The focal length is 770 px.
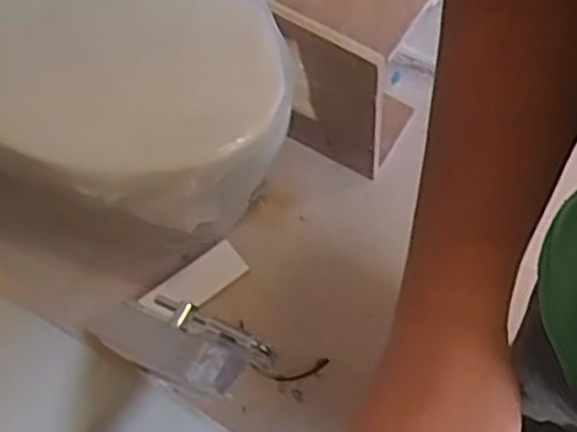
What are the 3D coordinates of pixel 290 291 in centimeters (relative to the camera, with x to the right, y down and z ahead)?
(0.7, 13.1, 136.6)

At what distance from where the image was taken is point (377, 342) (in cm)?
133.2

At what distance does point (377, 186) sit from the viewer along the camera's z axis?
1.422 m

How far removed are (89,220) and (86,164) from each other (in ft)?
1.167

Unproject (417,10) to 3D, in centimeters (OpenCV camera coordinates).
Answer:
(18.7, -29.9, 110.6)

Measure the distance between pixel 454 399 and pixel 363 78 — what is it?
2.884 feet

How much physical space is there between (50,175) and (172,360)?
52.6 cm

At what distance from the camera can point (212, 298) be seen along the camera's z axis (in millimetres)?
1353

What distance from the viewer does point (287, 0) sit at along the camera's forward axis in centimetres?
112.9

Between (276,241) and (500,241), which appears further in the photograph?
(276,241)

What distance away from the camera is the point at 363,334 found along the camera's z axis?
1339mm

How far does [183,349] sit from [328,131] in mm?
769

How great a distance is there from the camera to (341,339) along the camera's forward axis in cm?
133.6

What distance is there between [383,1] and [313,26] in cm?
11.0

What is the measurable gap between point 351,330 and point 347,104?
396mm

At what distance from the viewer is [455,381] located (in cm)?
30.3

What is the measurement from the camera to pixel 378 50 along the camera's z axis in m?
1.092

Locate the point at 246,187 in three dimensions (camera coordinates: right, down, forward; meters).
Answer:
(-0.055, -0.040, 1.112)

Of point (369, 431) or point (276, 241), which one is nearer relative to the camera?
point (369, 431)

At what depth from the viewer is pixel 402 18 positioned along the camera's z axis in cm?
110.7
